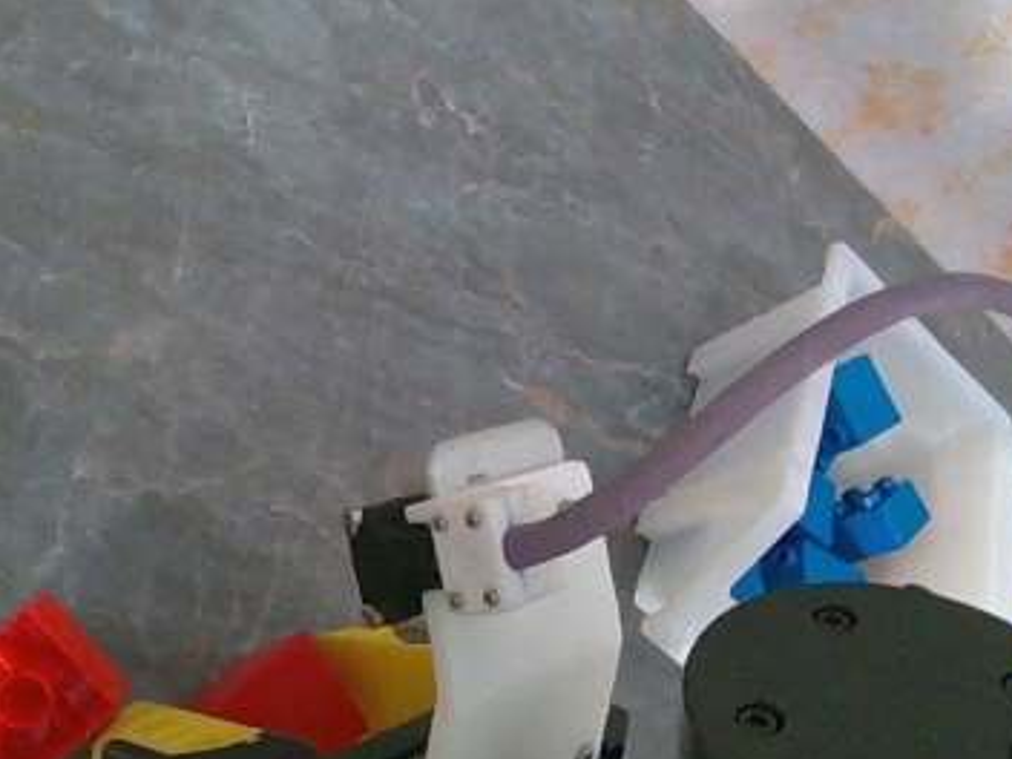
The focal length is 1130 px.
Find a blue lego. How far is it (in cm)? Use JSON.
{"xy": [878, 516], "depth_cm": 45.6}
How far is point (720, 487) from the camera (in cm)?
40.6
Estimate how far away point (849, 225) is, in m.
0.644
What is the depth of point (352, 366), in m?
0.386
